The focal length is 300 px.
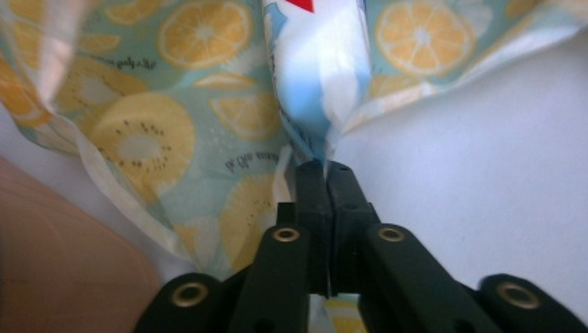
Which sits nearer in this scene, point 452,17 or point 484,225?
point 484,225

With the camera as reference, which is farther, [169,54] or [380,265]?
[169,54]

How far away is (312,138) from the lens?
9.7 cm

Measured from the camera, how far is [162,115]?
0.122m

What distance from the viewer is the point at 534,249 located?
11.4cm

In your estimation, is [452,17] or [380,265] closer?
[380,265]

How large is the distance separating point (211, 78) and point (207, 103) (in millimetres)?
15

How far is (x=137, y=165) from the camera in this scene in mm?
112

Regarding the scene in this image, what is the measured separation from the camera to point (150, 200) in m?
0.106

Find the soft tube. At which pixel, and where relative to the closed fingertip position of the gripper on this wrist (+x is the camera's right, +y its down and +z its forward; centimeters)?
(315, 77), offset (-0.3, -3.5, -2.1)

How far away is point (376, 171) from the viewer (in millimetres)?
129

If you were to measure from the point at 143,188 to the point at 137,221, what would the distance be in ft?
0.044

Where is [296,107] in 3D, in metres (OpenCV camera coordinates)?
(0.001, -0.018, 0.094)

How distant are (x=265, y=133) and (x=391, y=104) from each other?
5.4cm

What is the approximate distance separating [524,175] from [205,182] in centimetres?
12.9

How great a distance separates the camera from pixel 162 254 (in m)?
0.103

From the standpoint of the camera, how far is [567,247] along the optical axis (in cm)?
11.4

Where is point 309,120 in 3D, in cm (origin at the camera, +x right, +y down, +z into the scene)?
(0.5, -1.5, 9.4)
